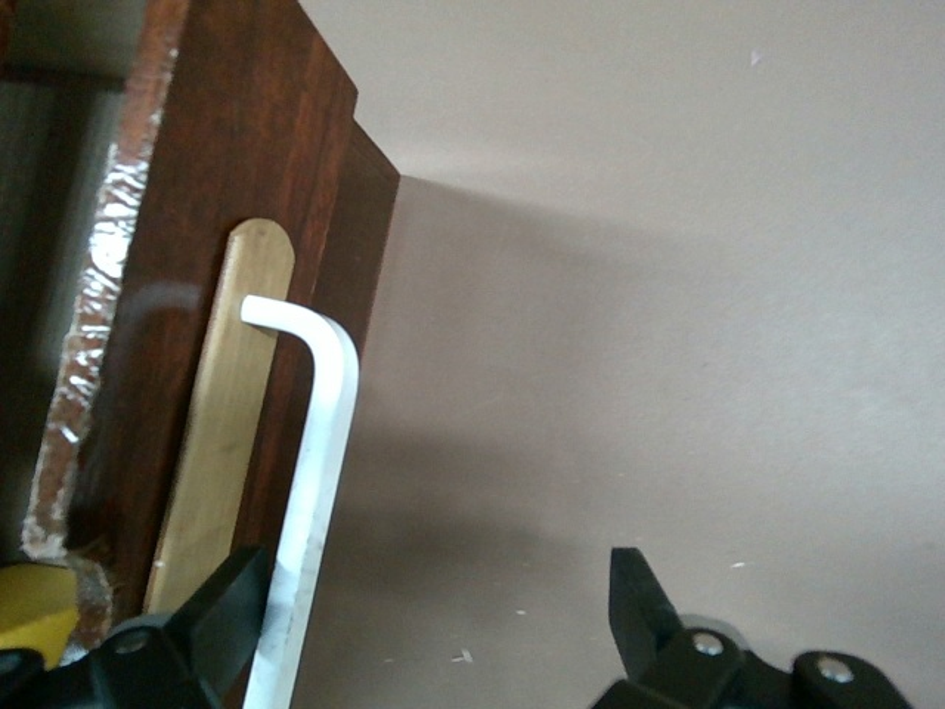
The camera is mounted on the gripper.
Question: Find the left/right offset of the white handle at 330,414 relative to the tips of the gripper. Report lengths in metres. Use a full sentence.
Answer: To line the gripper up with the white handle at 330,414, it needs to move 0.026 metres to the left.

